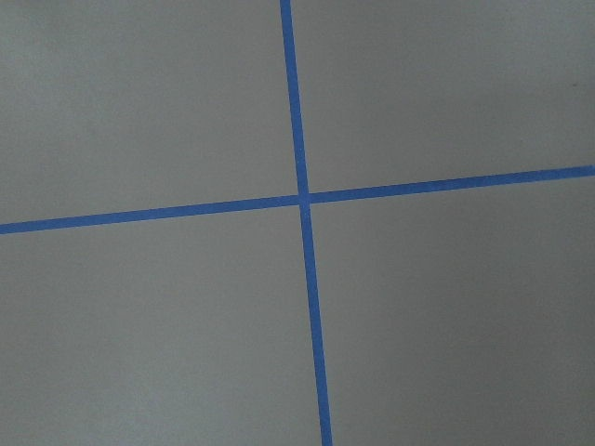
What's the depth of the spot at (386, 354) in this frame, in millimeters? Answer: 405mm
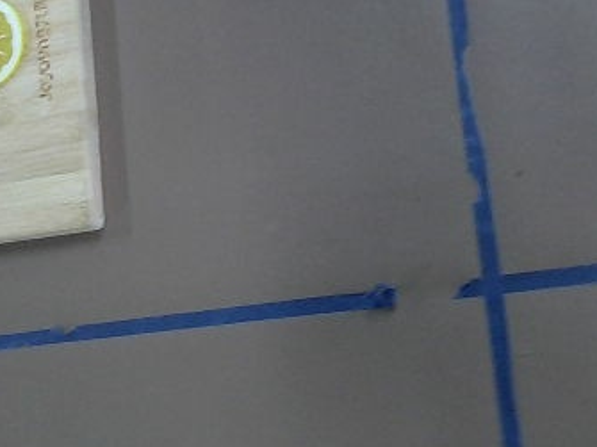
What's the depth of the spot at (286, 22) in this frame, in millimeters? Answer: 491mm
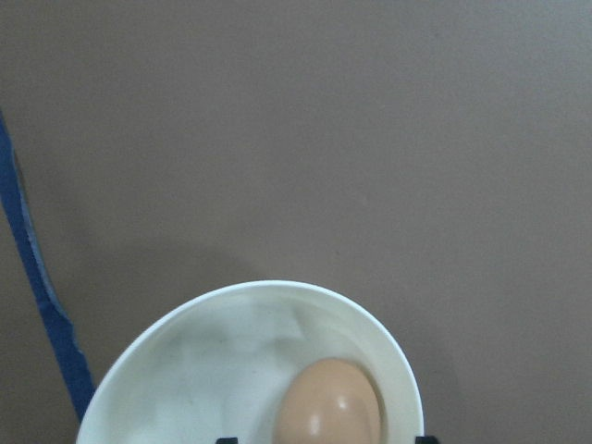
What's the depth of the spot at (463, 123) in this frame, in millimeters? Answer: 222mm
